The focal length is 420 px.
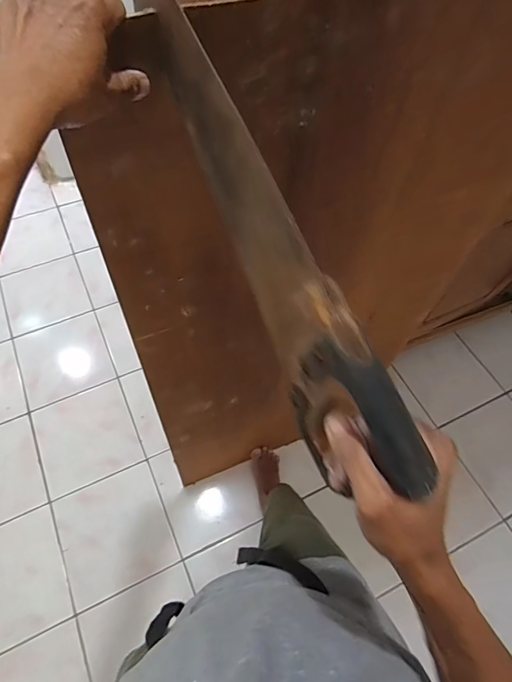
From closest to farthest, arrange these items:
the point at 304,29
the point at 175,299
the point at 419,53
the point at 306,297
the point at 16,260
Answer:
1. the point at 306,297
2. the point at 304,29
3. the point at 419,53
4. the point at 175,299
5. the point at 16,260

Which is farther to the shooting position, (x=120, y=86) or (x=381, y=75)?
(x=381, y=75)

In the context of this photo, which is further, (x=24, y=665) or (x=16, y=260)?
(x=16, y=260)

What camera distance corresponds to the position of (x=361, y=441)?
0.272 metres

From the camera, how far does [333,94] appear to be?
41.0 cm

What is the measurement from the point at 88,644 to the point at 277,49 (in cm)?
138.7

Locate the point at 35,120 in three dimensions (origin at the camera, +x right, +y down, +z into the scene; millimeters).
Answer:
(-125, -125, 221)

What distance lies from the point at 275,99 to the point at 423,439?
0.324 meters

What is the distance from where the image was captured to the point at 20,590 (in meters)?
1.167

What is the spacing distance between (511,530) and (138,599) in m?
1.113

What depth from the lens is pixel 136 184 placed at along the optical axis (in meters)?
0.395

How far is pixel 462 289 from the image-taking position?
126.6 cm

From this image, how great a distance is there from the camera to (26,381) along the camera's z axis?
1440 mm

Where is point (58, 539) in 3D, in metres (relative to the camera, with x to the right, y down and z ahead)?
(-0.586, 0.580, 1.231)

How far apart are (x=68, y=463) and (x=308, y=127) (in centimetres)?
129.2

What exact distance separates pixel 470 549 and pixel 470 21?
4.669 feet

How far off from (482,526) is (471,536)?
0.147 ft

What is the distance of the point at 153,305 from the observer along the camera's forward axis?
0.556 meters

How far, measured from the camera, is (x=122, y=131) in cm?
35.0

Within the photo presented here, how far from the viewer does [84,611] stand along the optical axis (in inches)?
45.52

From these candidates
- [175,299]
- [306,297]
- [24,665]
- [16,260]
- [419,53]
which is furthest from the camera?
[16,260]

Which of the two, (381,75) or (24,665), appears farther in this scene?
(24,665)

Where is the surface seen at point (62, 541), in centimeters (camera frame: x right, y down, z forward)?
(-57.5, 58.3, 123.2)
